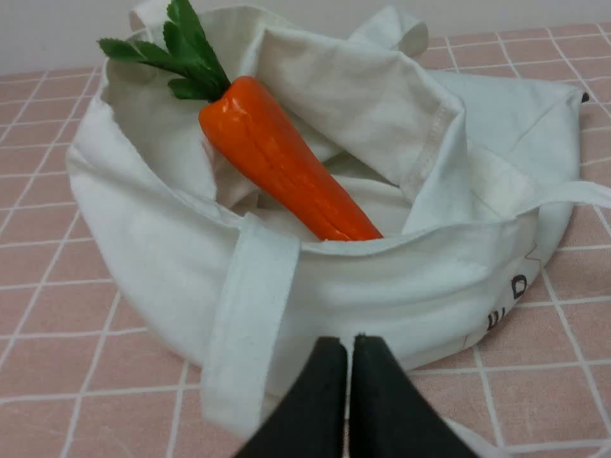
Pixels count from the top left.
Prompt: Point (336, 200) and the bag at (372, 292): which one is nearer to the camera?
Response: The bag at (372, 292)

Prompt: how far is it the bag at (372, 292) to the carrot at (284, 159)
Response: 0.081 m

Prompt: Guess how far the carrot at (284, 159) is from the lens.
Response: 0.282 m

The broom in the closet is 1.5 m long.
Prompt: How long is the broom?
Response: The broom is 1.5 m long.

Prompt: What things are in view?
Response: A carrot, a white cloth bag, a tiled surface and a dark gripper.

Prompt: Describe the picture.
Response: An orange carrot with green leaves sticks out of an open white cloth bag on a tiled surface, with a dark gripper at the bottom edge.

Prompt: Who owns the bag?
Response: I can't tell from the photo who owns it.

